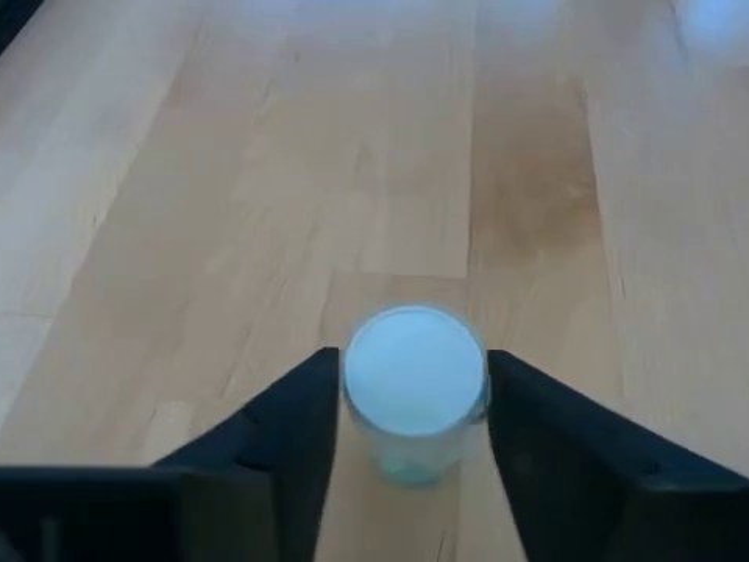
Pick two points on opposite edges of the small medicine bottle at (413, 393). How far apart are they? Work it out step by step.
Actual size ≈ 2.7 cm
Opposite edges: (356, 421), (486, 359)
Size in pixels = √((486 - 356)² + (421 - 359)²) = 144 px
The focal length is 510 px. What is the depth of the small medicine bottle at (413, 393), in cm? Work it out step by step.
Distance = focal length · actual size / size in pixels = 510 · 2.7 / 144 = 9.6 cm
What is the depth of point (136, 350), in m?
0.168
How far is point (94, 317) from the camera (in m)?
0.176
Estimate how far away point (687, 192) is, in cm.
18.9
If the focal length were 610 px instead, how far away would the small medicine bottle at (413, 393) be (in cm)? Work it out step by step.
Distance = focal length · actual size / size in pixels = 610 · 2.7 / 144 = 11.4 cm
